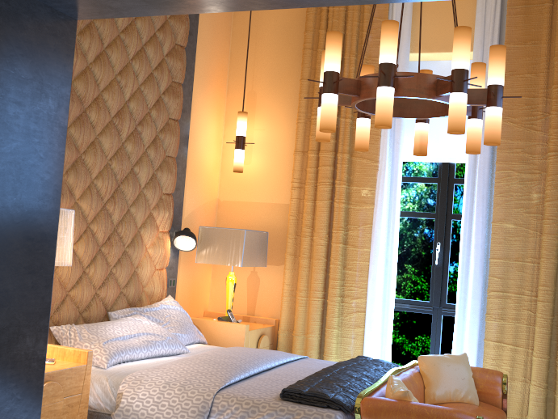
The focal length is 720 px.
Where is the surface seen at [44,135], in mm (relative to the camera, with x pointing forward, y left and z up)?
(2566, 835, 264)

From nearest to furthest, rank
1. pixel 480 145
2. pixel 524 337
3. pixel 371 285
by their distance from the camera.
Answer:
pixel 480 145, pixel 524 337, pixel 371 285

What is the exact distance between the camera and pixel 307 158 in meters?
6.09

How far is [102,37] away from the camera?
15.5ft

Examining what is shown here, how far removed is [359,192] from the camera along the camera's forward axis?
5.87 metres

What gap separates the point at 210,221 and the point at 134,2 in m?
4.08

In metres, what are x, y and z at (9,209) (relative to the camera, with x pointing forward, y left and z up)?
(2.43, 0.91, 0.00)

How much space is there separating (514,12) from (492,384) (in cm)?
283

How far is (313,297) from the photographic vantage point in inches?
232

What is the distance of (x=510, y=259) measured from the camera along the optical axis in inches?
213

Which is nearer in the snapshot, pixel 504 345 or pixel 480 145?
pixel 480 145

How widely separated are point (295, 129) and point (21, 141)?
4.01m

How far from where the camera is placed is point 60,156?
2.65 metres

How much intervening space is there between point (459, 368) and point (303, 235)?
6.03 feet

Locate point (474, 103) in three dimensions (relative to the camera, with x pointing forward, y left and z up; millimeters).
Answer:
(3856, -1056, 574)

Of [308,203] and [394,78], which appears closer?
[394,78]

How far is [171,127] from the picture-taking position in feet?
18.2

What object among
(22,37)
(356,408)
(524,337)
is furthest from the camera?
(524,337)

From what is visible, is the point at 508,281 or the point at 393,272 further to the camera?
the point at 393,272

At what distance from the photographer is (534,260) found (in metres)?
5.35

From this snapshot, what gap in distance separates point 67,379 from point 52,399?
0.16 metres

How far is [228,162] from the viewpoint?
6529mm

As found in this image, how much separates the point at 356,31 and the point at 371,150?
1.01m
